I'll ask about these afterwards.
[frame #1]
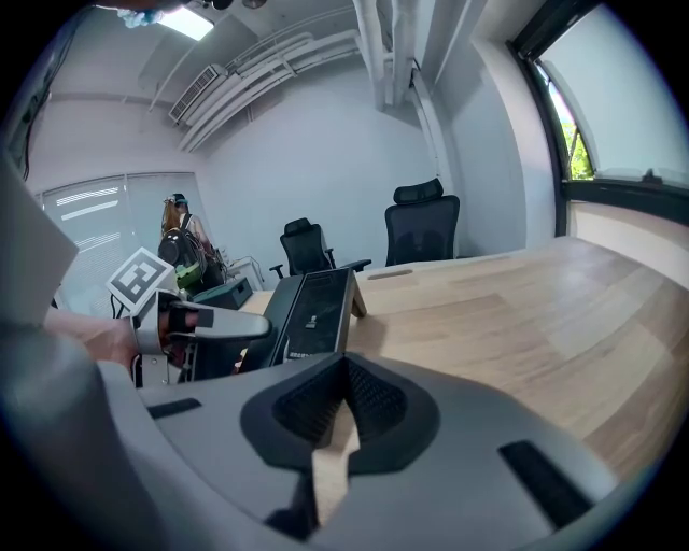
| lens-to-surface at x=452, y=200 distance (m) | 0.8 |
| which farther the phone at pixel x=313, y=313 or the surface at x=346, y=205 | surface at x=346, y=205 |
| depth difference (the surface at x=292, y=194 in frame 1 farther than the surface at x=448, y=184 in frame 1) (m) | 0.7 |
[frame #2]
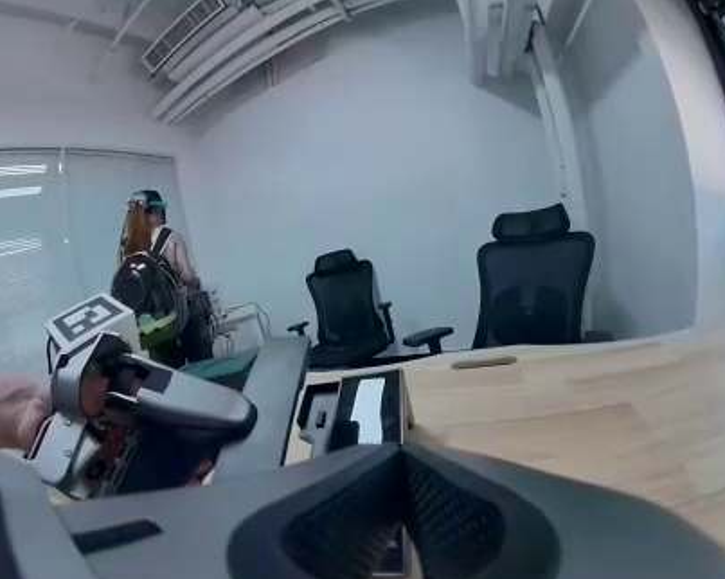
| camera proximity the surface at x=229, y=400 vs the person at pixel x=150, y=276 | surface at x=229, y=400 |
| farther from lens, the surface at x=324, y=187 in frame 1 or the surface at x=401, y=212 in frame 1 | surface at x=324, y=187 in frame 1 |
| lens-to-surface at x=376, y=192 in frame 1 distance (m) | 1.6 |
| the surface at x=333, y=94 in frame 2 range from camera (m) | 1.8 |
